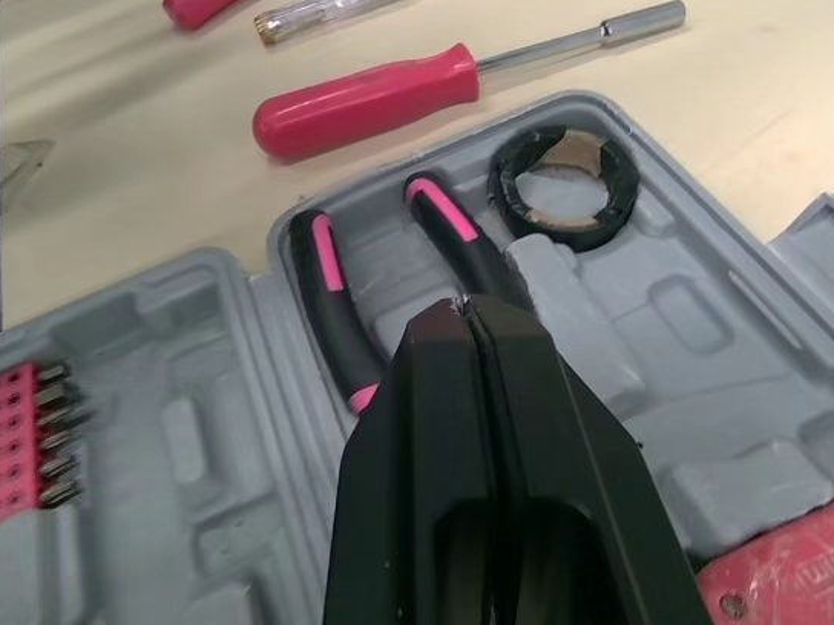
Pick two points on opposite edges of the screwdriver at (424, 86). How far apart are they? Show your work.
Actual size ≈ 19.1 cm
Endpoints: (255, 137), (686, 10)
Size in the image = √((686 - 255)² + (137 - 10)²) = 449 px
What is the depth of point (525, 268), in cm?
17.5
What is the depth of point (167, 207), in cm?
24.2
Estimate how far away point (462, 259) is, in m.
0.180
